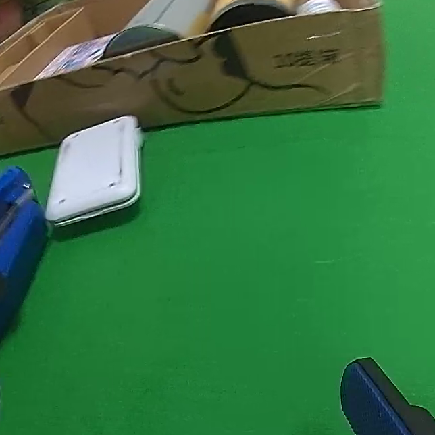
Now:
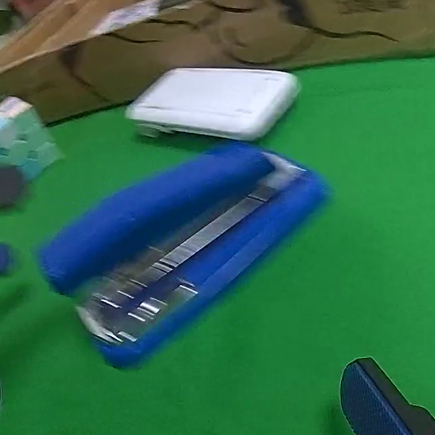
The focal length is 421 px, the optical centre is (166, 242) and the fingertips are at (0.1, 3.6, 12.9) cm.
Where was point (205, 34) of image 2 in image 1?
[147, 83]
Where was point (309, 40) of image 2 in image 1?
[244, 92]
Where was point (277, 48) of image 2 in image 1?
[214, 98]
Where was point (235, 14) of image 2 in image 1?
[176, 65]
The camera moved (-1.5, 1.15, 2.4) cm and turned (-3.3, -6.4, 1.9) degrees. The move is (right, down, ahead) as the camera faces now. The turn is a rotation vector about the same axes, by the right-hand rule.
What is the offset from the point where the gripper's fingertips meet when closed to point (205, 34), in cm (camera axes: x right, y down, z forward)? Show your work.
Match in image 1: (147, 83)
Lens distortion: too large to triangulate
Depth ≈ 29.9 cm
Right of the camera ≈ 3.1 cm
Down from the camera ≈ -16.2 cm
From the fingertips = (right, down, depth) − fingertips = (3.1, -16.2, 29.9) − (0.1, 3.6, 12.9) = (3.0, -19.8, 17.0) cm
If I closed now, would that point be between the fingertips? no
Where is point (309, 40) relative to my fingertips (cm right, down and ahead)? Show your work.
Match in image 1: (244, 92)
Lens distortion: too large to triangulate
Depth ≈ 28.1 cm
Right of the camera ≈ 10.9 cm
Down from the camera ≈ -15.4 cm
From the fingertips = (right, down, depth) − fingertips = (10.9, -15.4, 28.1) − (0.1, 3.6, 12.9) = (10.8, -19.0, 15.2) cm
If I closed now, would that point be between the fingertips? no
